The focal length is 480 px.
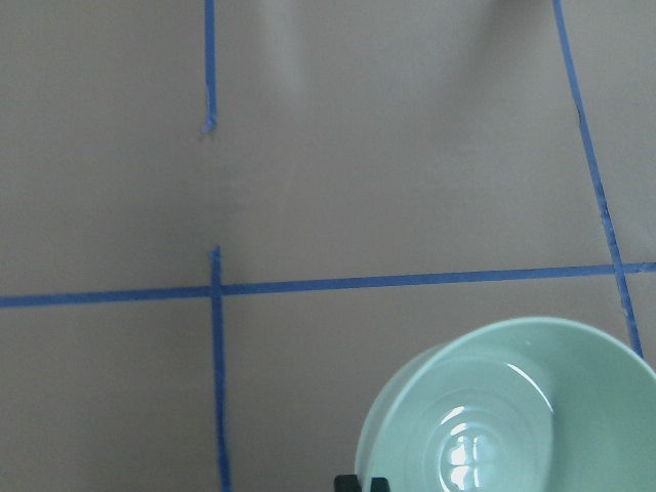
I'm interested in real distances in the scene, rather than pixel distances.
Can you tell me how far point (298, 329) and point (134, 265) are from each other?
0.520 feet

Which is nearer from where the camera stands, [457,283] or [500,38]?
[457,283]

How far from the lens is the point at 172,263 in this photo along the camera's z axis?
0.434 meters

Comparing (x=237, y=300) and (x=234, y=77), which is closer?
(x=237, y=300)

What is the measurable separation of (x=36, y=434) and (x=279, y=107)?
0.363m

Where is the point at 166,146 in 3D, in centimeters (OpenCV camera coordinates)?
(-15.6, -9.9, 46.1)

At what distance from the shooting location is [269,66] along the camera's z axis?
0.493 m

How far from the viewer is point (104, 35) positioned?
1.579ft

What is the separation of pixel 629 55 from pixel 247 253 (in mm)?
489

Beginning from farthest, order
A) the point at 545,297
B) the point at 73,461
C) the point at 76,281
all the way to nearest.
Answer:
the point at 545,297
the point at 76,281
the point at 73,461

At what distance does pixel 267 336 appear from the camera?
1.397 ft

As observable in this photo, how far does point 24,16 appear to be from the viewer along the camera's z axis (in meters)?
0.476

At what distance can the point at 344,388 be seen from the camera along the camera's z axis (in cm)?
42.2

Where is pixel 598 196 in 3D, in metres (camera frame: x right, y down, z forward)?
(0.282, -0.055, 0.498)

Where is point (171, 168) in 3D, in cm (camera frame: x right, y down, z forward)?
(-15.0, -7.7, 45.6)

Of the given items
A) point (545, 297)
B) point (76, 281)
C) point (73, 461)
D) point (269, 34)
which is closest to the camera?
point (73, 461)

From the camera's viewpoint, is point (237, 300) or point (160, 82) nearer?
point (237, 300)

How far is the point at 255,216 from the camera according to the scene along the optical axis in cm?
45.3

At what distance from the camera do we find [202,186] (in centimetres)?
45.5

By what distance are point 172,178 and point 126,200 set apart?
0.046 metres

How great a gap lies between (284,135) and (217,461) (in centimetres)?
30.5

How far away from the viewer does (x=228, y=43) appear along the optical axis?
1.620 ft

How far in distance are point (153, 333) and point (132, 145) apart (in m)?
0.182
